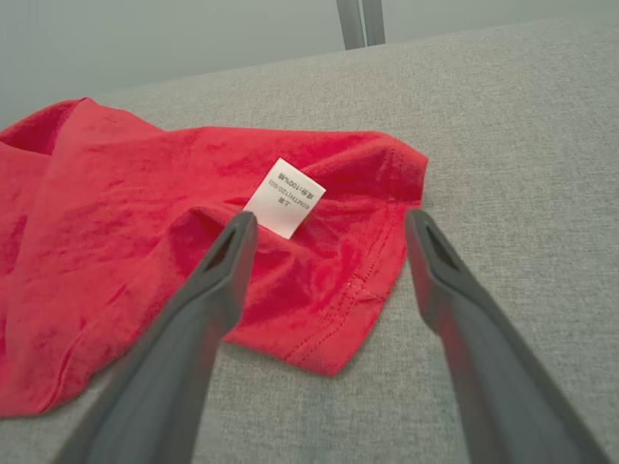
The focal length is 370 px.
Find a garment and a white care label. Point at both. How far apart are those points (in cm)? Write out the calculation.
Garment: at (43, 235), depth ~ 18.7 cm
White care label: at (288, 194), depth ~ 16.8 cm
Gap across the image ~ 12.9 cm
Depth gap = 18.7 - 16.8 = 1.9 cm
Distance = sqrt(gap across the image**2 + depth gap**2) = sqrt(12.9**2 + 1.9**2) = 13.0 cm
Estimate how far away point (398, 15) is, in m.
0.633
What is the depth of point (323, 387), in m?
0.145
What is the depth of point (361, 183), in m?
0.189
